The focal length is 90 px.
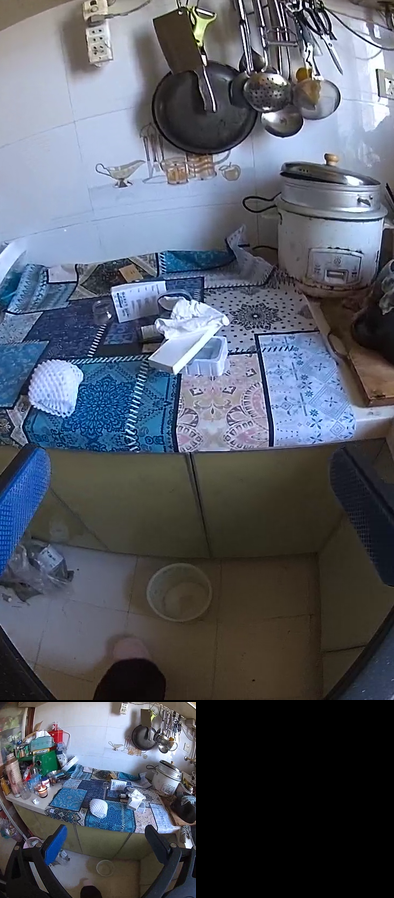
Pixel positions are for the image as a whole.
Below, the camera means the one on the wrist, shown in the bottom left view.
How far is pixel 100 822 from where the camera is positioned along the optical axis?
0.437 metres

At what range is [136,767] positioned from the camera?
0.772 m

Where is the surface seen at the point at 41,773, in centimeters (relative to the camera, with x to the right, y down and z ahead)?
(-44.7, -19.9, 60.8)

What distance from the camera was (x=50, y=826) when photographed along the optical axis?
0.606m

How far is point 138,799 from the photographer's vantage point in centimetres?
51.0

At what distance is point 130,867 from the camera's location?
0.804 m

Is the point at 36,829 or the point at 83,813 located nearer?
the point at 83,813

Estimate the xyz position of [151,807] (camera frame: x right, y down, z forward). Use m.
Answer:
(0.355, 0.049, 0.543)

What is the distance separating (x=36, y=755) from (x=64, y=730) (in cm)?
37.1

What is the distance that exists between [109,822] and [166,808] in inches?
17.61

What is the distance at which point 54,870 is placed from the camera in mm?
749

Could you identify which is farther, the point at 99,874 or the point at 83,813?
the point at 99,874

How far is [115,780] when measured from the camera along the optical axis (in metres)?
0.631

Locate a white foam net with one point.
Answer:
[99,810]

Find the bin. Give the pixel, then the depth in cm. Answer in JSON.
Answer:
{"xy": [105, 867], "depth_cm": 77.6}

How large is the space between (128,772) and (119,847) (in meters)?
0.669

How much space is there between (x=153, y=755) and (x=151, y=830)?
0.853m

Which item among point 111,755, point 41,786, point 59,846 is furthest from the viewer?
point 111,755

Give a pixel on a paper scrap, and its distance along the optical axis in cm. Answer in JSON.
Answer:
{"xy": [36, 801], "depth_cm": 48.7}

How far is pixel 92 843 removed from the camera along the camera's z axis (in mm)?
663
